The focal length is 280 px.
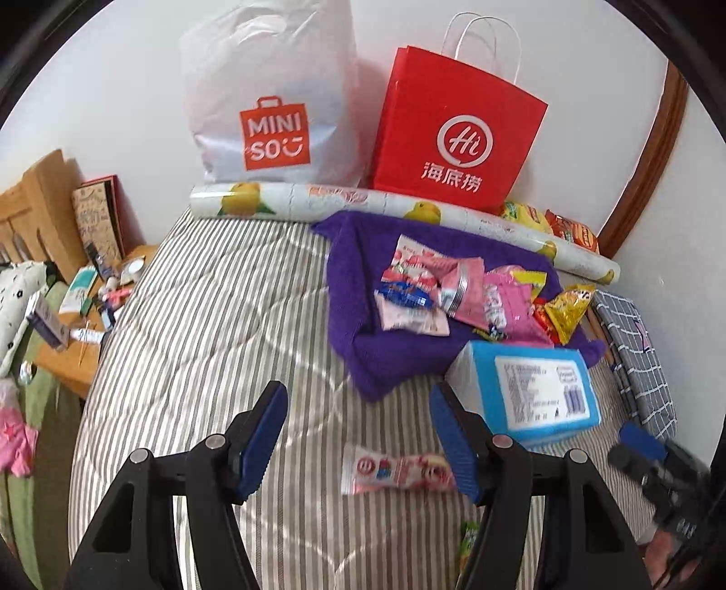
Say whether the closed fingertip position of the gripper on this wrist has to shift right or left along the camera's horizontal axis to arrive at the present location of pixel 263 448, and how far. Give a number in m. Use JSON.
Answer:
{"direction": "left", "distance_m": 0.031}

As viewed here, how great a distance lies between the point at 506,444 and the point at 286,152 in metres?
0.373

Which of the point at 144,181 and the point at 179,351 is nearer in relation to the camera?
the point at 179,351

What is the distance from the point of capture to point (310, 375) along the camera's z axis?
0.239 metres

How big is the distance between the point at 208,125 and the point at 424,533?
19.90 inches

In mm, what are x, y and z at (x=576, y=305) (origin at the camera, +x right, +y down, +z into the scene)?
(286, -14, 284)

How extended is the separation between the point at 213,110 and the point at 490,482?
0.428m

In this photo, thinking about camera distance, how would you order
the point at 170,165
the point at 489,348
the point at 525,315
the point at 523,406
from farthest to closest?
the point at 170,165 > the point at 525,315 > the point at 489,348 > the point at 523,406

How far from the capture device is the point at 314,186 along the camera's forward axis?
336mm

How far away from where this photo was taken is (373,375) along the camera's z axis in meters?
0.226

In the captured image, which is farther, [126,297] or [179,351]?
[126,297]

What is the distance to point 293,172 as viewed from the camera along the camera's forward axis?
0.330 meters

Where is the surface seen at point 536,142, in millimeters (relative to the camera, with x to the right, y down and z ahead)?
(362, -352, 398)

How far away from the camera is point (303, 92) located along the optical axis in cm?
24.4

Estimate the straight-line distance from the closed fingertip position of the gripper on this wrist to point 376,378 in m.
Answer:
0.100

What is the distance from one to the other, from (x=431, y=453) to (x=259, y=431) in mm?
178

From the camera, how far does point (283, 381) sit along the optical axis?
22.9 centimetres

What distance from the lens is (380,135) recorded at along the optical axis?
0.359 metres

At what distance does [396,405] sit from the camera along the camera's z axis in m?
0.233

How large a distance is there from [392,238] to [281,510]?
1.083 feet

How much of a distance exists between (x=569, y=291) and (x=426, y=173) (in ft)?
0.874

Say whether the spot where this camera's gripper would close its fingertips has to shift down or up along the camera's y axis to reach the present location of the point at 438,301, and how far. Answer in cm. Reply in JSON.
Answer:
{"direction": "up", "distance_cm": 4.9}

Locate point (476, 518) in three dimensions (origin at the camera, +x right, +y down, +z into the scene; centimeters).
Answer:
(9.9, 17.1, 17.3)

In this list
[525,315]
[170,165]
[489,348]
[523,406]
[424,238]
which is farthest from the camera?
[170,165]

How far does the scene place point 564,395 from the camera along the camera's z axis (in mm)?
195

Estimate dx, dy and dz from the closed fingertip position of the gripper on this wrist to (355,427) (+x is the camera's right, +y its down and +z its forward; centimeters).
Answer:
(-0.2, 5.6, 8.5)
